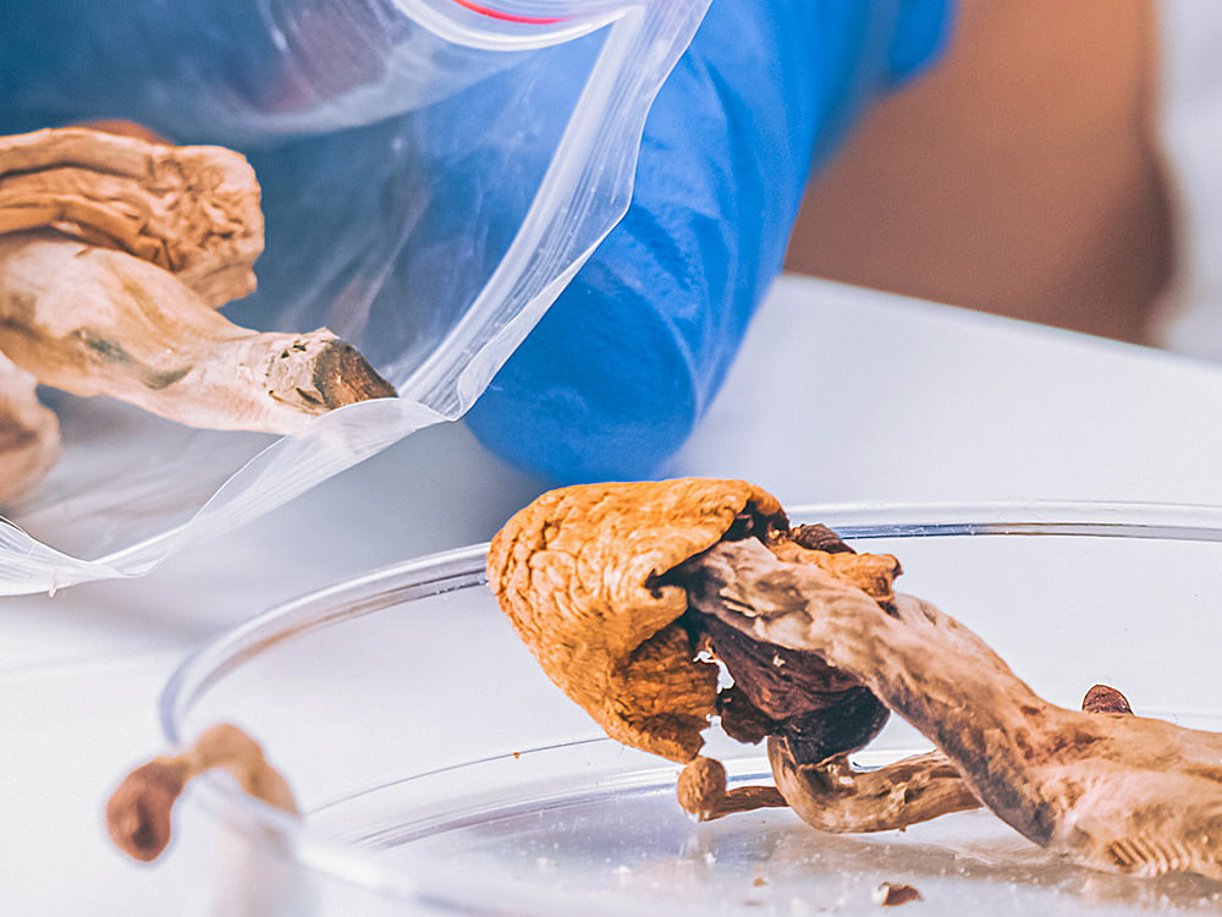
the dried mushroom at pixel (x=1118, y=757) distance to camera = 0.141 m
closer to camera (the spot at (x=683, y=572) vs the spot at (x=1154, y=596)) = the spot at (x=683, y=572)
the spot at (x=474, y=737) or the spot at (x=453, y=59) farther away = the spot at (x=453, y=59)
